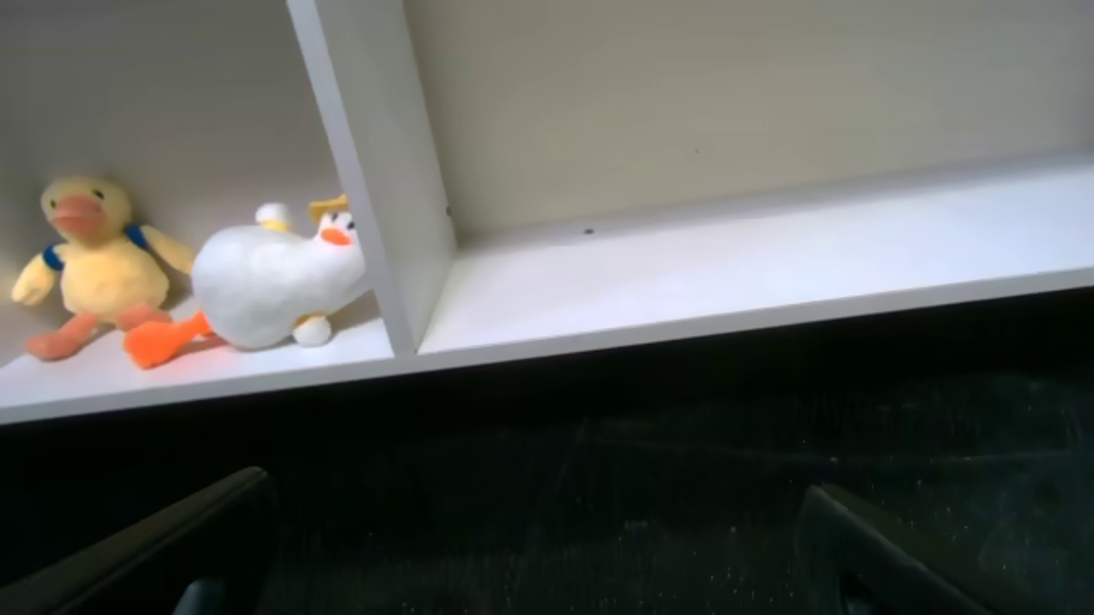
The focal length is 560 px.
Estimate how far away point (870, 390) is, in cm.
37.5
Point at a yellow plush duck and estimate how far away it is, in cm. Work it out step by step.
Pixel: (108, 270)
Edges: (80, 349), (127, 196)
Size in pixels = √((127 − 80)² + (349 − 196)²) = 160 px
True size ≈ 11.7 cm
Depth = focal length × true size / size in pixels = 560 × 11.7 / 160 = 41.0 cm
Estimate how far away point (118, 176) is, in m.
0.423
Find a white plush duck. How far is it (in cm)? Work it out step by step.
Pixel: (279, 279)
Edges: (235, 227), (251, 347)
Size in pixels = √((251 − 235)² + (347 − 227)²) = 121 px
True size ≈ 7.4 cm
Depth = focal length × true size / size in pixels = 560 × 7.4 / 121 = 34.2 cm
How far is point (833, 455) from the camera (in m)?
0.333
